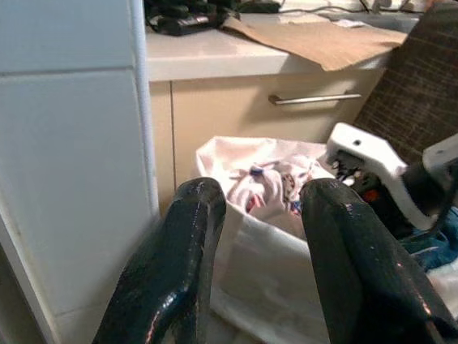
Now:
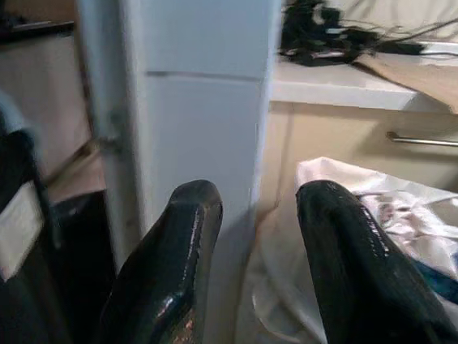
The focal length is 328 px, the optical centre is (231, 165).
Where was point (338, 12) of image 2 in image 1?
out of view
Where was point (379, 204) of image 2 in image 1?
[280, 174]
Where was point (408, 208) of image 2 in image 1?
[306, 173]
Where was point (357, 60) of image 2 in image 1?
[225, 24]
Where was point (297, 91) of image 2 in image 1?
[173, 67]
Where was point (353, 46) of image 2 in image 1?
[218, 10]
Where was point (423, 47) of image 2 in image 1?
[279, 5]
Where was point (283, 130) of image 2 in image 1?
[165, 112]
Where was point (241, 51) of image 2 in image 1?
[100, 33]
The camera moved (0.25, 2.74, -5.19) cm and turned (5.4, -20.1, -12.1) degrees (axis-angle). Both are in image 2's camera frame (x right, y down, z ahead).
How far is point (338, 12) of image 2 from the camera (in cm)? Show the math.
Same point in image 1: out of view, so can't triangulate
Estimated depth ≈ 86.6 cm
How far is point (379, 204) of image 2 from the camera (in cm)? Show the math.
Same point in image 1: (280, 174)
Lens distortion: small
With the camera's turn undone = (280, 174) rotated by (-5.4, 20.1, 12.1) degrees = (403, 233)
Parallax in y = 233 − 204 = 29 px
Pixels from centre = 233 − 165 = 68 px
Depth = (focal length × move down − pixels from centre × move ahead) ÷ parallax = (328 × 2.74 − 68 × (-5.19)) ÷ 29 = (898.72 − (-352.92)) ÷ 29 = 1251.64 ÷ 29 = 43.2 cm
